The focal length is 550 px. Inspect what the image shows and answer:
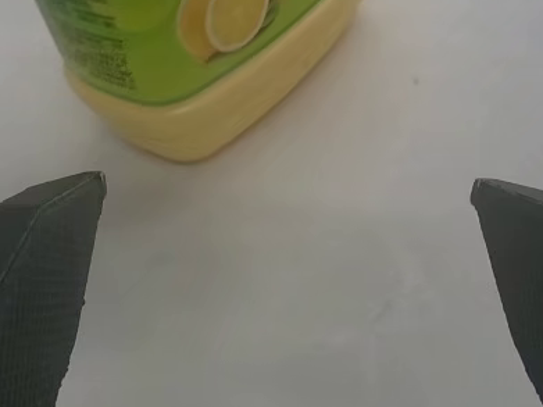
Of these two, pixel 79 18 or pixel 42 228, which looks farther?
pixel 79 18

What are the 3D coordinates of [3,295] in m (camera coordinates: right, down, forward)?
(-0.031, 0.011, 0.062)

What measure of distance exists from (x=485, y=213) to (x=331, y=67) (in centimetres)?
13.3

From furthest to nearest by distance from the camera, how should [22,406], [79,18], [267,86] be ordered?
[267,86]
[79,18]
[22,406]

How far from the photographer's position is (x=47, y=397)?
0.074m

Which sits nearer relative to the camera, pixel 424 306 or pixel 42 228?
pixel 42 228

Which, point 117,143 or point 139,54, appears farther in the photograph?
point 117,143

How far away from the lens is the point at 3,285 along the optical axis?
0.062 metres

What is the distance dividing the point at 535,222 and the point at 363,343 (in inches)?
3.06

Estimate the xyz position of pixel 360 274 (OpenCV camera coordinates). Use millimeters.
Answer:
(26, 21, 164)

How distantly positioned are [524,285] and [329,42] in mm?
145

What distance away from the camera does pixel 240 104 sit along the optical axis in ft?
0.596

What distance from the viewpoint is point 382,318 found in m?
0.155

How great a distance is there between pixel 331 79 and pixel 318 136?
0.101 ft

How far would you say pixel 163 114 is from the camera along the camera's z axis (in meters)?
0.167

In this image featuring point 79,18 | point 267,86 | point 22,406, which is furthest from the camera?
point 267,86

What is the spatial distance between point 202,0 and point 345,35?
98 mm

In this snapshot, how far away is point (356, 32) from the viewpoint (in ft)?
0.757

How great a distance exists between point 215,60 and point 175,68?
0.014m

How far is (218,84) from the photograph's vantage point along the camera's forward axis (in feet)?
0.559

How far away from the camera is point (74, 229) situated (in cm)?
8.4

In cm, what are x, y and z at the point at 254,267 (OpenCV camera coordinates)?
(-0.5, 1.9, 16.9)

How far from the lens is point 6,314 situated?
63 millimetres
